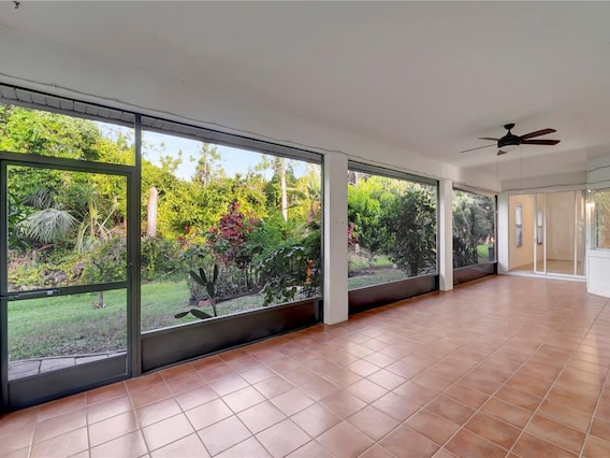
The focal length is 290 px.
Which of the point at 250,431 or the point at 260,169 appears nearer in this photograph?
the point at 250,431

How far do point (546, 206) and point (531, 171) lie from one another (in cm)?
135

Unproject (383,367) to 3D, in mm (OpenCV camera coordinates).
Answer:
(777, 1352, 2864)

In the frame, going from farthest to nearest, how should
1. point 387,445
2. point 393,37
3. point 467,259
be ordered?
1. point 467,259
2. point 393,37
3. point 387,445

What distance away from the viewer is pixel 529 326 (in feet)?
12.9

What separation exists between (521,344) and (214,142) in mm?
4191

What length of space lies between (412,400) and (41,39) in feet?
13.2

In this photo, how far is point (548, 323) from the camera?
159 inches

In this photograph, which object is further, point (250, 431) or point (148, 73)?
point (148, 73)

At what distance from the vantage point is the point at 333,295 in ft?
13.9

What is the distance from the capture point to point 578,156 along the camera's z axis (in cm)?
568

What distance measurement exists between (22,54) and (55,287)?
179 cm

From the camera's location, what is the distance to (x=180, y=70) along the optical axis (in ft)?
9.00

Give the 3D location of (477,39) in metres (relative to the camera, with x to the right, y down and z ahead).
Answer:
(1.32, -1.45, 2.21)

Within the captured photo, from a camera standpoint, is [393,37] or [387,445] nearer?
[387,445]

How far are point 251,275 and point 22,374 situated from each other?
6.85ft

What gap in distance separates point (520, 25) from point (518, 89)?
116cm

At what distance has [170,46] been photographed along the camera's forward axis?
7.86 feet

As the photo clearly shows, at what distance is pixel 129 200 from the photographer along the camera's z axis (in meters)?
2.76

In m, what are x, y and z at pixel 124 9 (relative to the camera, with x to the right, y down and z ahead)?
(-1.21, -1.47, 2.00)

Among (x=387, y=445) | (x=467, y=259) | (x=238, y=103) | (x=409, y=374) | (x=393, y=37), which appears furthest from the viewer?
(x=467, y=259)

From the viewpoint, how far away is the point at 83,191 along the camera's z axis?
8.51 feet

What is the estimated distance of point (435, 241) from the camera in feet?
20.6
